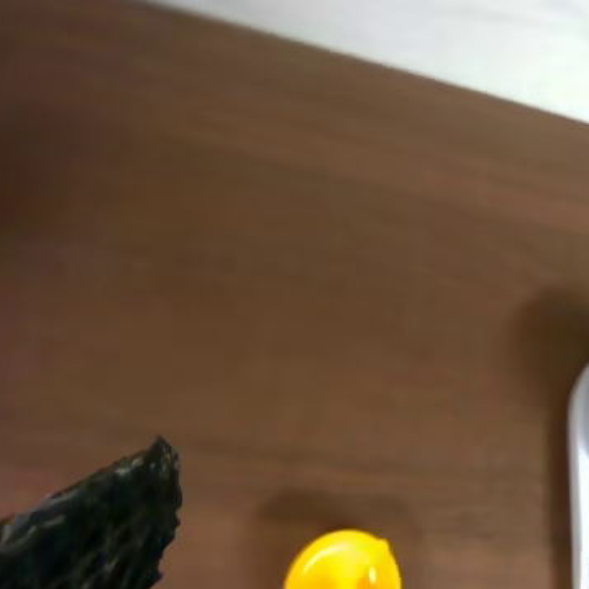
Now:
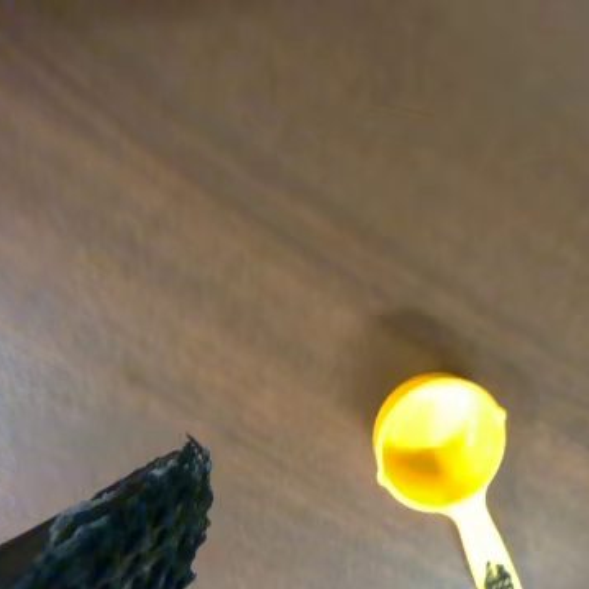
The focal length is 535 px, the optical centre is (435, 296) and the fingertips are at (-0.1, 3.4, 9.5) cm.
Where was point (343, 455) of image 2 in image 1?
out of view
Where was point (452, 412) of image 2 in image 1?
[346, 561]
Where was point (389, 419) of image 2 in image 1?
[295, 587]
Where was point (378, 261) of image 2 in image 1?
[241, 464]
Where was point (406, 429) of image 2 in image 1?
[313, 587]
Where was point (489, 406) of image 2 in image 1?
[373, 542]
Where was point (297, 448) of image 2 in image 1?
out of view
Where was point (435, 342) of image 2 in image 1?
[312, 509]
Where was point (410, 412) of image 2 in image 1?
[312, 575]
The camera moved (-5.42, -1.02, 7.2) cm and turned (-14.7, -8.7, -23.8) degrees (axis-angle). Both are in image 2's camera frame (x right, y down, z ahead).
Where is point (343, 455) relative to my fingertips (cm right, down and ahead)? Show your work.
Same point in image 1: out of view, so can't triangulate
Estimated depth ≈ 27.8 cm
Right of the camera = (x - centre x) × depth / focal length = (343 - 435) × 27.8 / 535 = -4.8 cm
Down from the camera = (y - centre y) × depth / focal length = (455 - 296) × 27.8 / 535 = 8.3 cm
Offset = (right, down, depth) - fingertips = (-4.8, 8.3, 27.8) - (-0.1, 3.4, 9.5) = (-4.7, 4.9, 18.3) cm
If I closed now, would that point be between the fingertips? no
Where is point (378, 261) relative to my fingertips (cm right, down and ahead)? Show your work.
Same point in image 1: (241, 464)
Lens distortion: small
With the camera's turn undone = (241, 464) rotated by (14.7, 8.7, 23.8) degrees = (311, 252)
Parallax in x = 311 - 378 = -67 px
Pixels from centre = 311 - 435 = -124 px
Depth = (focal length × move right - pixels from centre × move ahead) / parallax = (535 × (-5.42) - (-124) × 7.2) / (-67) = (-2899.7 - (-892.8)) / (-67) = -2006.9 / (-67) = 30.0 cm
Right of the camera = (x - centre x) × depth / focal length = (378 - 435) × 30.0 / 535 = -3.2 cm
Down from the camera = (y - centre y) × depth / focal length = (261 - 296) × 30.0 / 535 = -2.0 cm
Offset = (right, down, depth) - fingertips = (-3.2, -2.0, 30.0) - (-0.1, 3.4, 9.5) = (-3.1, -5.4, 20.5) cm
If I closed now, would that point be between the fingertips? no
